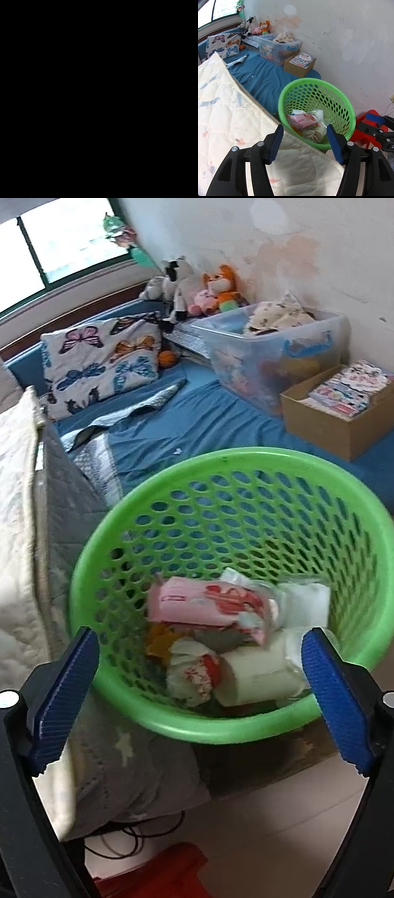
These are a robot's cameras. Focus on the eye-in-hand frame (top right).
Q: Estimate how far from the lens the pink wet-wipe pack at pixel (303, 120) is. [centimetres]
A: 30.6 centimetres
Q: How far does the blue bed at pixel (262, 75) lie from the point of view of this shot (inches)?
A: 29.3 inches
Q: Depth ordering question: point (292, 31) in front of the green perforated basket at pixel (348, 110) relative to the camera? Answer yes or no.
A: No
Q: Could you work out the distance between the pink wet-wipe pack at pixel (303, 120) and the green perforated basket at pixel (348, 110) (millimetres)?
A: 178 millimetres
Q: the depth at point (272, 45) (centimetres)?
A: 75.0 centimetres
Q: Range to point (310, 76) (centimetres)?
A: 85.7 centimetres
